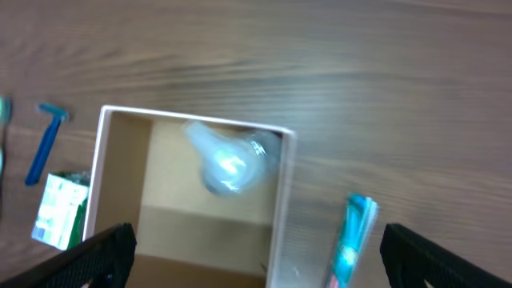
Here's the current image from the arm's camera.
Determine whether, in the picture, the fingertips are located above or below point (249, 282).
above
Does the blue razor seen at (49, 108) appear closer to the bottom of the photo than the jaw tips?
no
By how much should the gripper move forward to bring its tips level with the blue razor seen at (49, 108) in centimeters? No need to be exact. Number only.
26
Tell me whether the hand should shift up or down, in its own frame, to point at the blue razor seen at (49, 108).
down
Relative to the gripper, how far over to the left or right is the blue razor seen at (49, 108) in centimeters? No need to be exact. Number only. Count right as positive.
-28
